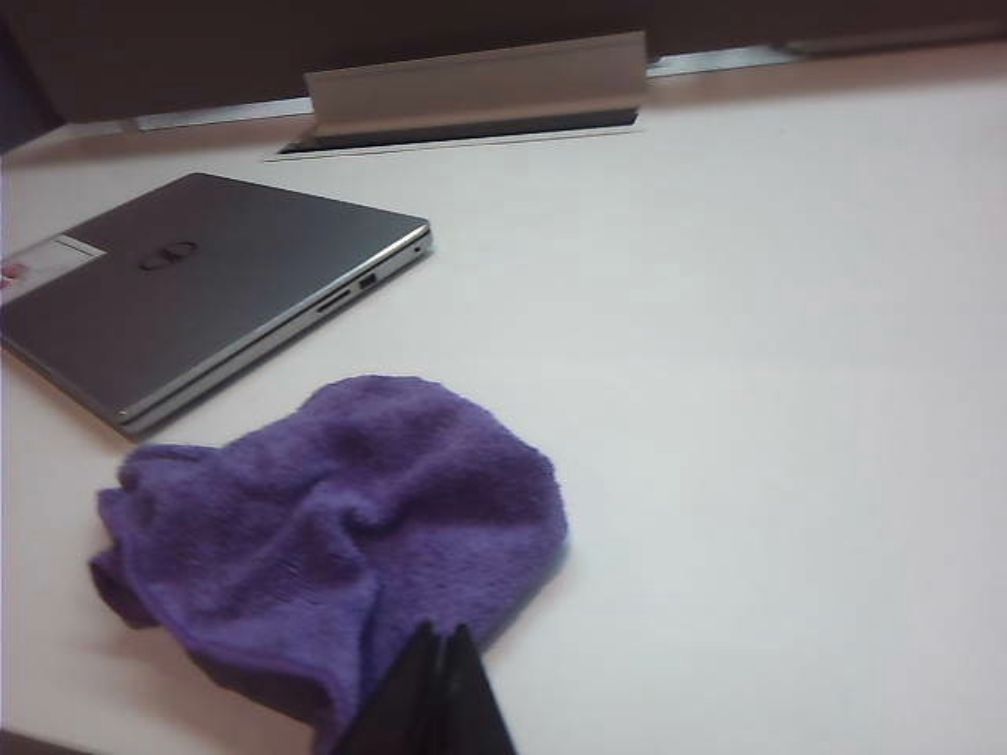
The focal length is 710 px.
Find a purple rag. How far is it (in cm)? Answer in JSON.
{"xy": [339, 537], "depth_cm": 24.3}
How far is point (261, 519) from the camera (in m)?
0.249
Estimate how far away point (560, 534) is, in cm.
25.2
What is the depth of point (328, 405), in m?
0.286
